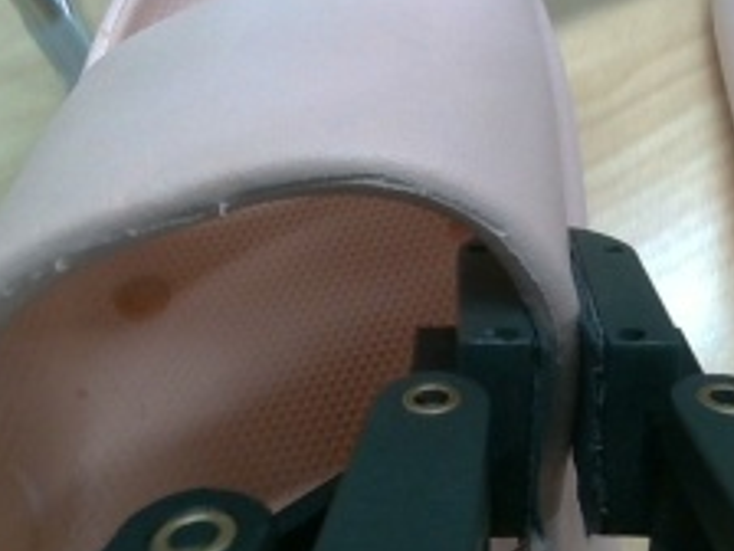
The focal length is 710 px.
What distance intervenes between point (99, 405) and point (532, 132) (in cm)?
8.8

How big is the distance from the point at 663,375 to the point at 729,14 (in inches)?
6.80

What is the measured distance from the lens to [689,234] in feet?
0.608

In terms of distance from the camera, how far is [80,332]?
12.7 cm

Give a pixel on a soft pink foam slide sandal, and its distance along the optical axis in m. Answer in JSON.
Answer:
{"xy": [296, 106], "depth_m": 0.097}

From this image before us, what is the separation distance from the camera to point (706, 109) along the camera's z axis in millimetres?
205

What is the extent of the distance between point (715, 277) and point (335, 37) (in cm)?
12.5

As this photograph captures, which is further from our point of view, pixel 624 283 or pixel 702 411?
pixel 624 283

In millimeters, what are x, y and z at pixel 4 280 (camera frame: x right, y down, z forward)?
(-42, 1, 92)

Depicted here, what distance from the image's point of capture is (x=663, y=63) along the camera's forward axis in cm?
21.6

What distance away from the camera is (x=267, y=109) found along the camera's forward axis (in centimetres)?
9.8

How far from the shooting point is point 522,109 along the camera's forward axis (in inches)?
4.22

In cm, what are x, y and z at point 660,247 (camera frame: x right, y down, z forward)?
(8.0, -0.8, 18.4)

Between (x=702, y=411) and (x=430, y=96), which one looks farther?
(x=430, y=96)

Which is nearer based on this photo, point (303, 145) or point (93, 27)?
point (303, 145)

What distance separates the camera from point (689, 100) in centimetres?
20.8

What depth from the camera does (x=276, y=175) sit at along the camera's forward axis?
0.087m
